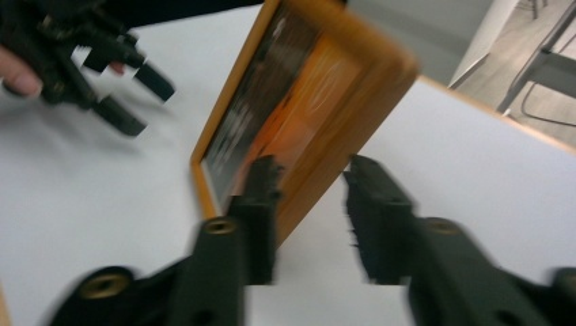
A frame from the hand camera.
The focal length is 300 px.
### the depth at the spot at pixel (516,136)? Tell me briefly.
I'd say 36cm.

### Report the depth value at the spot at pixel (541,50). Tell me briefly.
132cm.

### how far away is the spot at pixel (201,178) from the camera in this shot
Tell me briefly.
About 24cm from the camera.

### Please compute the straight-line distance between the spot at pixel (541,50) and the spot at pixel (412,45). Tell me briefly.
Just about 56cm.

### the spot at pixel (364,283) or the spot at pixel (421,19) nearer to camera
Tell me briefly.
I'd say the spot at pixel (364,283).

